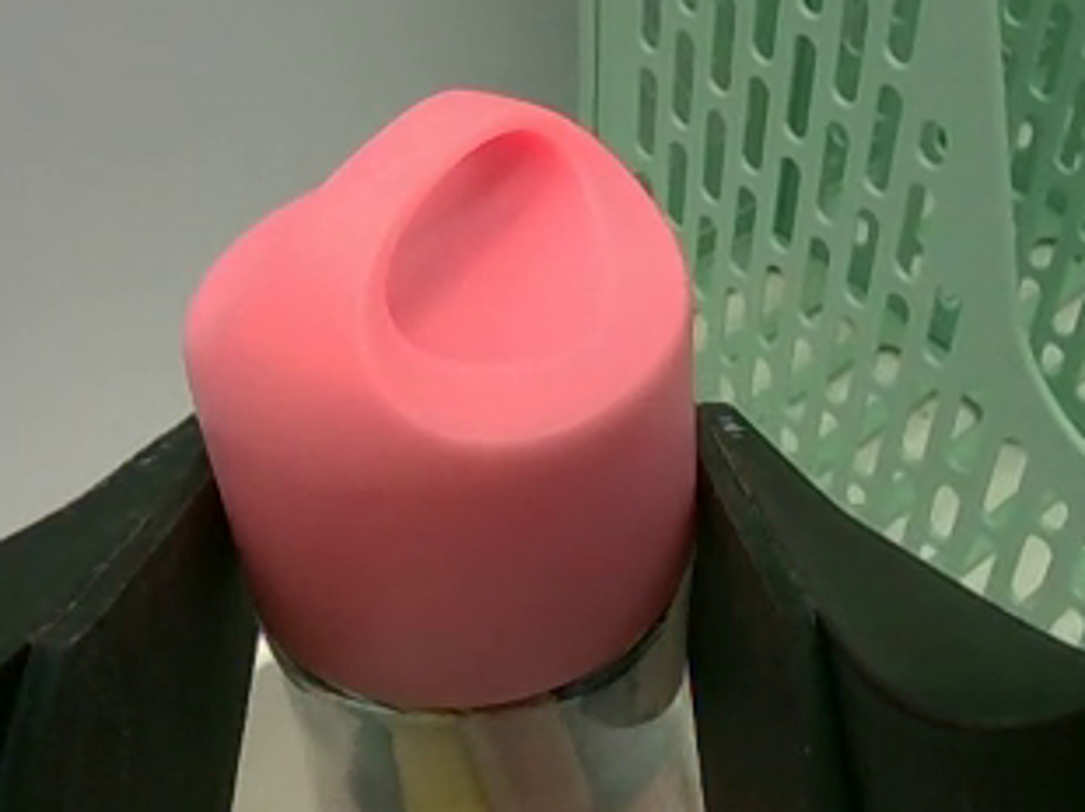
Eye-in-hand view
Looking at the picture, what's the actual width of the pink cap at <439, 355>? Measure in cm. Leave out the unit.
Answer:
4.0
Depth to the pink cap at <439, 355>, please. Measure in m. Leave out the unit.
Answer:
0.104
